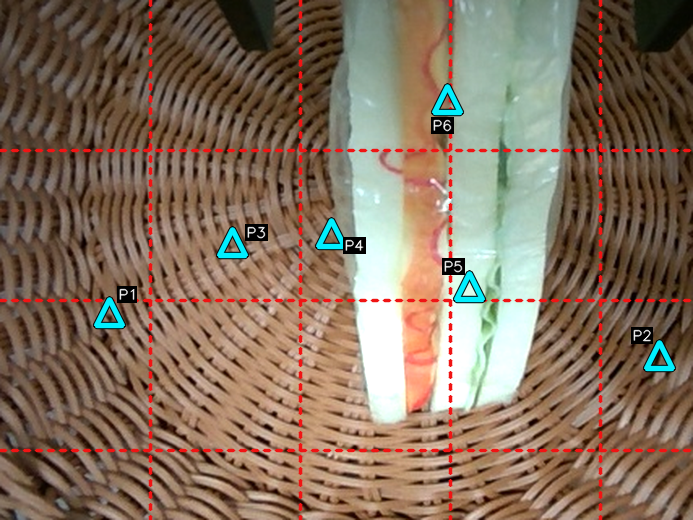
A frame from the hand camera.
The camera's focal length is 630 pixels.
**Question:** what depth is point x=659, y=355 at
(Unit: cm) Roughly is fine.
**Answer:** 21

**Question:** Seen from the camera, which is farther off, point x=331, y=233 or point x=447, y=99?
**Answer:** point x=331, y=233

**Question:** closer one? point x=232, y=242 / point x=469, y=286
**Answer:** point x=469, y=286

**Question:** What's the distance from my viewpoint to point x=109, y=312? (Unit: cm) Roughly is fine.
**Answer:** 22

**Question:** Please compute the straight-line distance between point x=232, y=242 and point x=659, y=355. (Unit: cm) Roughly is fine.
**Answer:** 15

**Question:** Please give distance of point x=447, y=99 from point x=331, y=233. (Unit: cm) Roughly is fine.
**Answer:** 9

